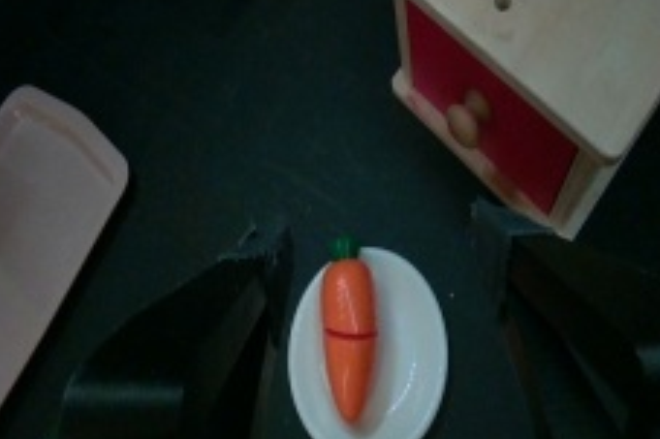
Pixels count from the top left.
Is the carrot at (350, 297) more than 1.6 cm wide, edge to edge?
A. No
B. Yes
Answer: B.
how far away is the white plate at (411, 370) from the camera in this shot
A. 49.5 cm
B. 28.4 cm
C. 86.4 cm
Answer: B.
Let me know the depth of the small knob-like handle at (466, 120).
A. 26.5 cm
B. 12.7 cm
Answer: A.
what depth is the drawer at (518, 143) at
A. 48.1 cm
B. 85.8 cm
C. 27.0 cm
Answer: C.
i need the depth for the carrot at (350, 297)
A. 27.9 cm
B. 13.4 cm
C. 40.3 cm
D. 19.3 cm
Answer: A.
